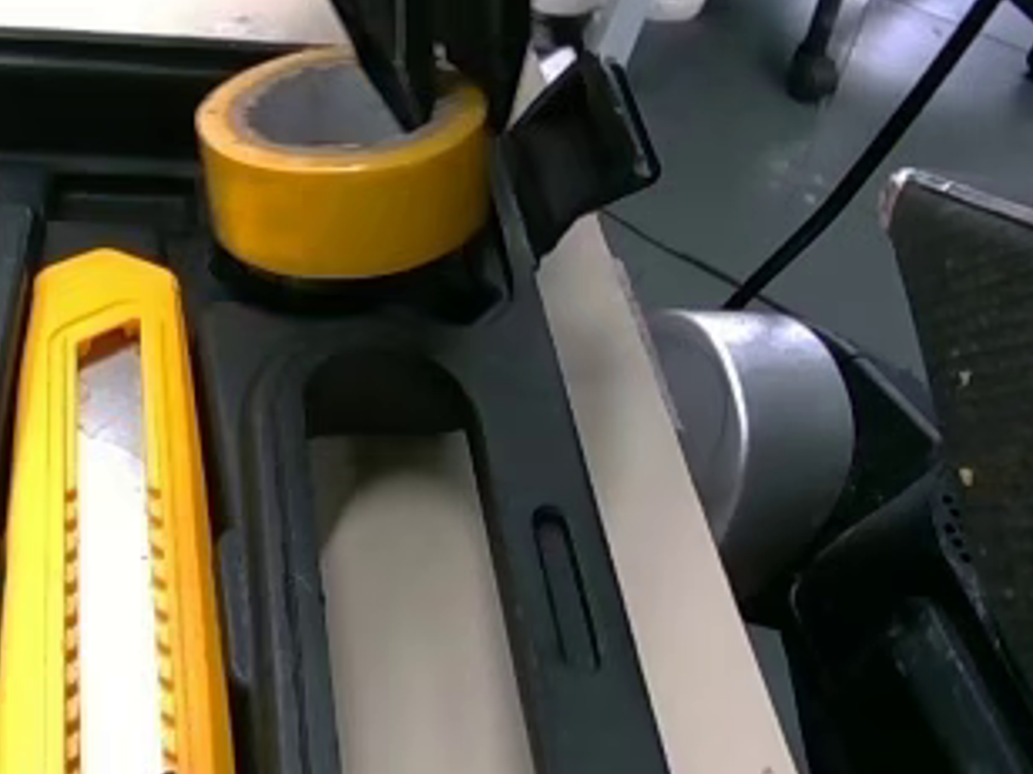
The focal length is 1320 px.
Q: in camera coordinates (x right, y up, z backward), what is the position of the tape roll? use cm.
A: [-0.5, 1.6, -20.2]
